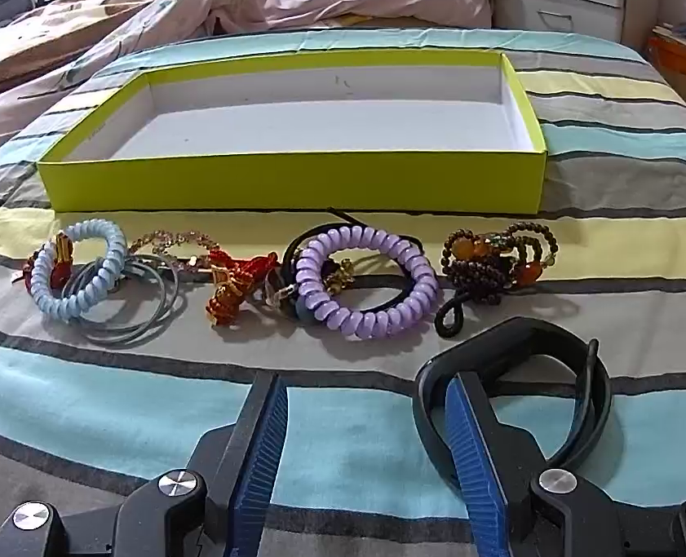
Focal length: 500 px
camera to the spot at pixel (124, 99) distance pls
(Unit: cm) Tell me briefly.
The depth is 33.7 cm.
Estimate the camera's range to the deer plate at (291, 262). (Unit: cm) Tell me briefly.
No deer plate in view, so I can't say.
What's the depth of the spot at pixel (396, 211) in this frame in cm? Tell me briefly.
It's 24.1 cm away.
